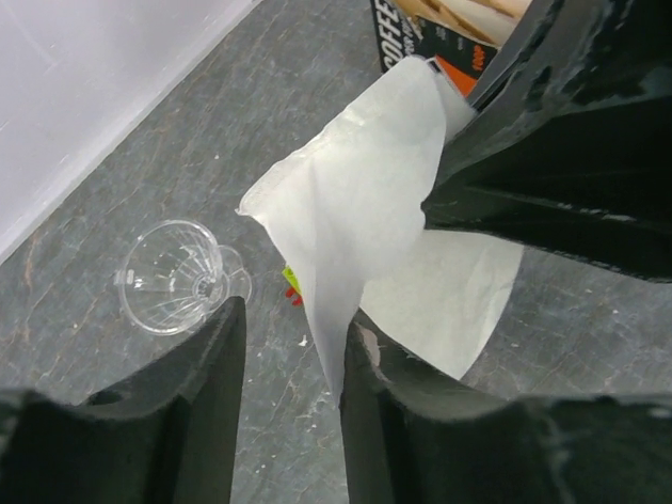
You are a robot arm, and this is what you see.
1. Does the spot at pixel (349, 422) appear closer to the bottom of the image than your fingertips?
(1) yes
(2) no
(1) yes
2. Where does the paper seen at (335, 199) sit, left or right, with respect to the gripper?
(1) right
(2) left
(1) right
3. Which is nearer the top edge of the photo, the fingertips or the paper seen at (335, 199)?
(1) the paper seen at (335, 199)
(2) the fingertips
(1) the paper seen at (335, 199)
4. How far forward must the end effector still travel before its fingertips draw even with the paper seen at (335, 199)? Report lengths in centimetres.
1.7 centimetres
